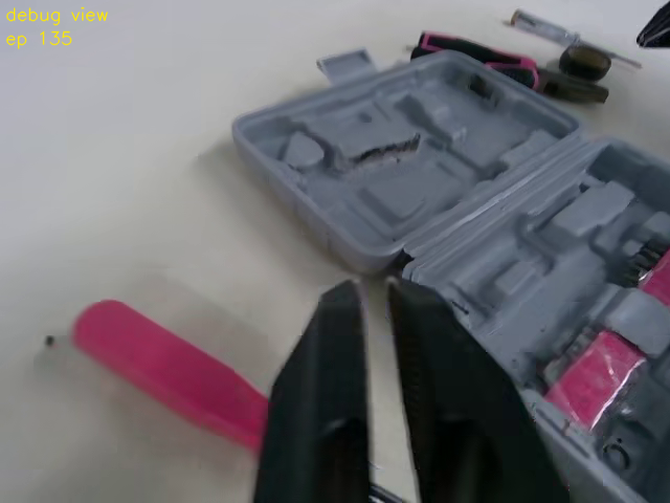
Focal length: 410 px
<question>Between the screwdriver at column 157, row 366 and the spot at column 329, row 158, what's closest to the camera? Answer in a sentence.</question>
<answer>That's the screwdriver at column 157, row 366.</answer>
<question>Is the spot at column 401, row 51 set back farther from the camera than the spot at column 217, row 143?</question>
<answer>yes</answer>
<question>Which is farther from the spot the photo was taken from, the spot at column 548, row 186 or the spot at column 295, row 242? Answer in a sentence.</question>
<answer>The spot at column 548, row 186 is farther.</answer>
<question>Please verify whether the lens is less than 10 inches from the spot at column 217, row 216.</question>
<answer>yes</answer>
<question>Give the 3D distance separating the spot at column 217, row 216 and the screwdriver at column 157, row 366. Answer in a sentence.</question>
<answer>I get 3.2 inches.</answer>
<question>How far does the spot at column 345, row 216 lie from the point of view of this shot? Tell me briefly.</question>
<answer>7.8 inches from the camera.</answer>
